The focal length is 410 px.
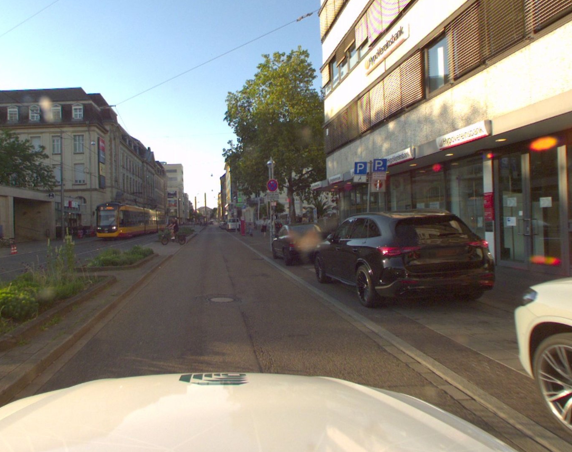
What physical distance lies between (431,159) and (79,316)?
10.9 m

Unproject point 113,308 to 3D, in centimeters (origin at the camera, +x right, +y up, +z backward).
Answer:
(-309, -146, -684)

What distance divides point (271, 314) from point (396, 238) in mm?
2323

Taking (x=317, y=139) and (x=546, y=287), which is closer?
(x=546, y=287)

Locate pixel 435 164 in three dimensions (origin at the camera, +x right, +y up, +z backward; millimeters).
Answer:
(4663, 1986, -14445)

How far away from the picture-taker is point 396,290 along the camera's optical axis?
6710mm

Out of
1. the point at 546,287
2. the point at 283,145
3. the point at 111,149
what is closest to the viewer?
the point at 546,287

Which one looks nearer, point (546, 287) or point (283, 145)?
point (546, 287)

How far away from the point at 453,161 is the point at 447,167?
32 cm

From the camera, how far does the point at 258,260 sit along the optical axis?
16.4m

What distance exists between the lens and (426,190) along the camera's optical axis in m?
18.1

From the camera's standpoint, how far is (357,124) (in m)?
19.5

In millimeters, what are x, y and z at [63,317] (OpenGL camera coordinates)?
(-3420, -1403, -5744)

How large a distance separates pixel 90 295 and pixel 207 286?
9.94ft

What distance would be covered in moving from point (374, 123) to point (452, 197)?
16.8 ft

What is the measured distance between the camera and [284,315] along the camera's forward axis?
6.84 meters

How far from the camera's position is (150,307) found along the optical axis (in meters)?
7.07

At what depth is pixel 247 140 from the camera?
45.2 m

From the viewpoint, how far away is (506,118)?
9.15 meters

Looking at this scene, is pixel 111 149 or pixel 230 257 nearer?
pixel 230 257

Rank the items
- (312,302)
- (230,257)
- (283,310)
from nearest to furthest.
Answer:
(283,310)
(312,302)
(230,257)

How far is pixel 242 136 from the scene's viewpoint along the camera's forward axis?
41373 mm

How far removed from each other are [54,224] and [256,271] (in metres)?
35.0
